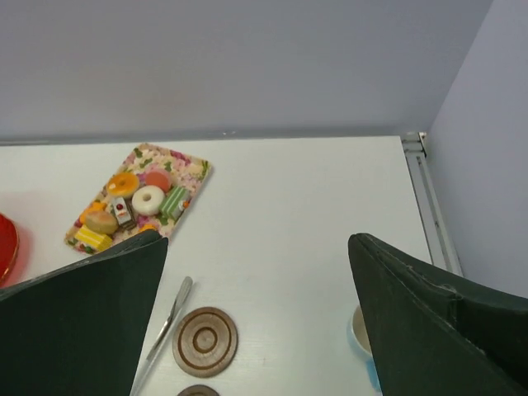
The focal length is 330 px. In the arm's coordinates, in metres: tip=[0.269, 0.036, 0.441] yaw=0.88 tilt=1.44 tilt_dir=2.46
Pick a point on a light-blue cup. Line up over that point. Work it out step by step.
Light-blue cup: at (356, 330)
Where the gripper would land: (285, 355)
Offset right in the image ~ 0.100 m
Offset up in the image ~ 0.019 m
Image right, in the arm's axes = (cos(yaw), sin(yaw)) = (cos(0.88), sin(0.88)) = (0.637, 0.771)
Image up, in the arm's axes = (-sin(yaw), cos(yaw)) = (-0.771, 0.637)
Move = offset right * image right + offset up * image up = 0.100 * (0.637, 0.771) + 0.019 * (-0.771, 0.637) = (0.049, 0.089) m
New position = tip + move = (0.269, 0.036) + (0.049, 0.089) = (0.318, 0.125) m
Length of the move = sqrt(0.049**2 + 0.089**2) = 0.102 m
Already lined up (within 0.02 m)? 0.102 >= 0.02, so no
